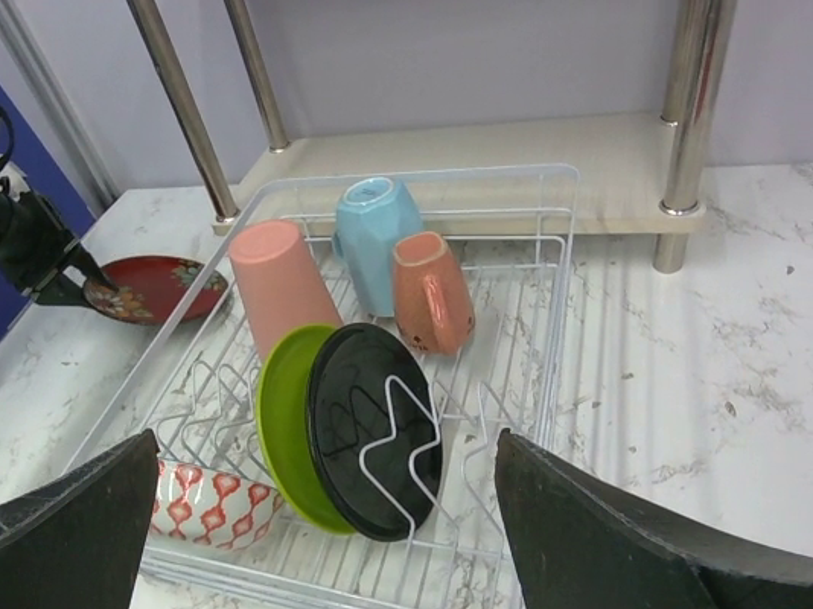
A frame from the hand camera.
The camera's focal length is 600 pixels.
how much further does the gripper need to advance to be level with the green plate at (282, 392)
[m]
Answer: 0.161 m
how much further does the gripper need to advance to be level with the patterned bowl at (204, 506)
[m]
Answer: 0.085 m
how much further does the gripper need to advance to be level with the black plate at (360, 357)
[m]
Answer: 0.190 m
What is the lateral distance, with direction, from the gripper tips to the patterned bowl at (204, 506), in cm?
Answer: left by 7.3 cm
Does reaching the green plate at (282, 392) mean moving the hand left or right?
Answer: left
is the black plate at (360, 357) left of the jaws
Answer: no
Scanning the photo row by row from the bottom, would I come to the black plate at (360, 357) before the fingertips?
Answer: no
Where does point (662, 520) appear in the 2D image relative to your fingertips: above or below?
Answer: below
